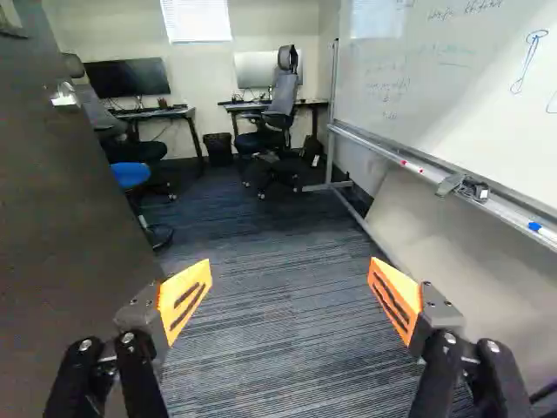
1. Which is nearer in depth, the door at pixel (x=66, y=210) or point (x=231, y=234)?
The door at pixel (x=66, y=210).
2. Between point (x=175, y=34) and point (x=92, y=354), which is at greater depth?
Point (x=175, y=34).
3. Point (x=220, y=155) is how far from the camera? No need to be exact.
2.9 m.
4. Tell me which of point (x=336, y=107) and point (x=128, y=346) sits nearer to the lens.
Point (x=128, y=346).
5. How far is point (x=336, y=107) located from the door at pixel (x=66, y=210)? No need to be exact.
1.7 m.
